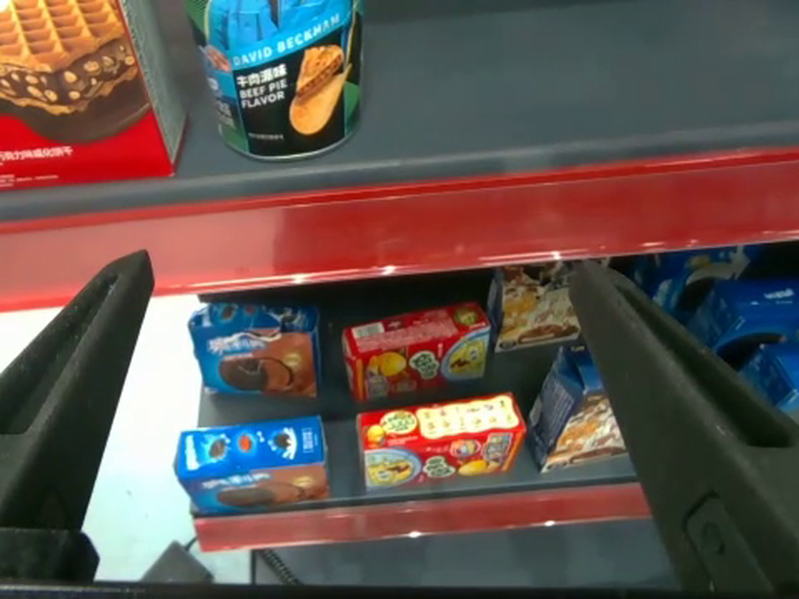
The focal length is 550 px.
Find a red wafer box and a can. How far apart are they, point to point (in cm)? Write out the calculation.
Red wafer box: at (30, 80), depth ≈ 20.5 cm
Can: at (278, 47), depth ≈ 20.8 cm
Difference across the image ≈ 9.5 cm
Depth difference = 20.8 - 20.5 = 0.3 cm
Straight-line distance = sqrt(difference across the image^2 + depth difference^2) = sqrt(9.5^2 + 0.3^2) = 9.5 cm
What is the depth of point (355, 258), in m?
0.24
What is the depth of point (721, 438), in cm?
8.0
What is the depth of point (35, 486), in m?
0.08
